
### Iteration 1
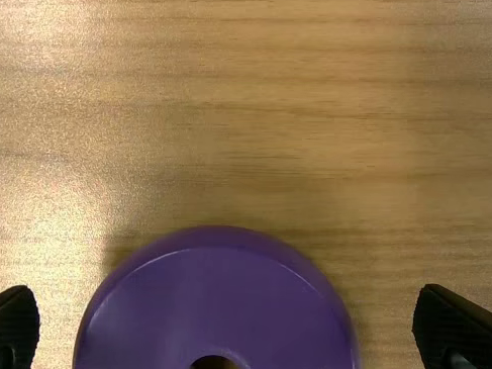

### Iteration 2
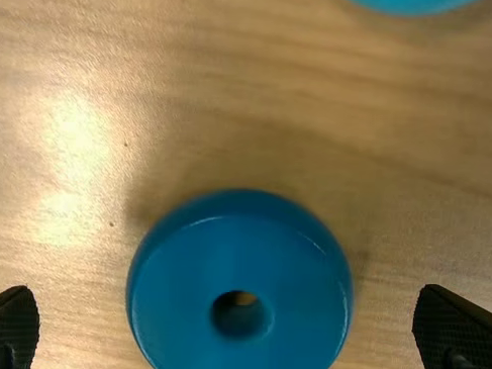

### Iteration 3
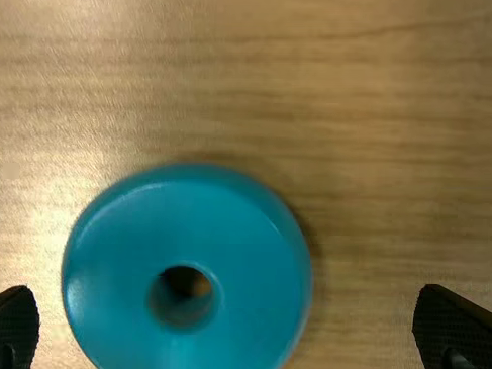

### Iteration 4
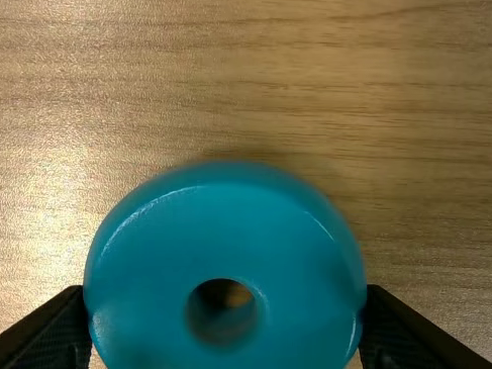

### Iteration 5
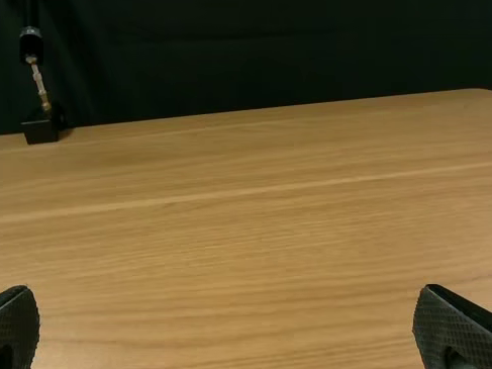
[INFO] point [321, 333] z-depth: 27cm
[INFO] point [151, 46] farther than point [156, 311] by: 36cm
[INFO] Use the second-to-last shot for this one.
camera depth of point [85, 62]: 9cm
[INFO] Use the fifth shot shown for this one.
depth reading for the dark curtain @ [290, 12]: 64cm
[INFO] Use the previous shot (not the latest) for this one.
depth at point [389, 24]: 9cm
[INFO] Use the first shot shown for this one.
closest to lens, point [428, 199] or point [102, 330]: point [102, 330]
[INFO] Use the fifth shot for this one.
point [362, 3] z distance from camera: 65cm
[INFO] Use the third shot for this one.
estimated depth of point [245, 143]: 11cm
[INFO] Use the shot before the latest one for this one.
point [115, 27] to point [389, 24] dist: 6cm
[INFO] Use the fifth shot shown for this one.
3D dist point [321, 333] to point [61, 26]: 62cm
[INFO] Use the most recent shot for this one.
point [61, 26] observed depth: 62cm
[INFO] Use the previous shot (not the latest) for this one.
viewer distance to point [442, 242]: 10cm
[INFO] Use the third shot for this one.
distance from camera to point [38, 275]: 11cm
